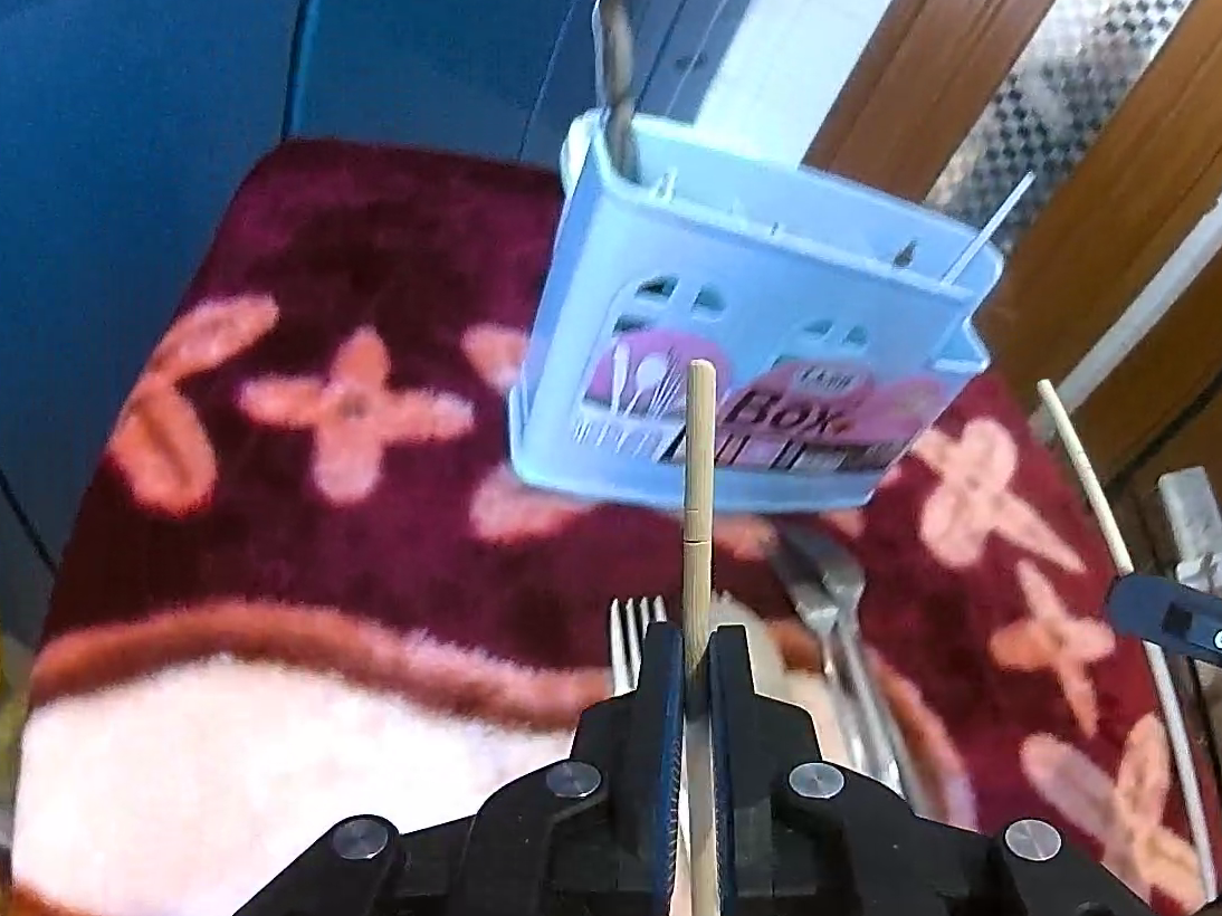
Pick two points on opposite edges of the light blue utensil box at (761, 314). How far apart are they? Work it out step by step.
Physical size ≈ 15.5 cm
Edges: (717, 509), (796, 166)
Apparent size = √((796 − 717)² + (509 − 166)²) = 352 px
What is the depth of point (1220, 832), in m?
0.295
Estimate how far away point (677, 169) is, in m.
0.249
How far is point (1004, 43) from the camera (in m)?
1.216
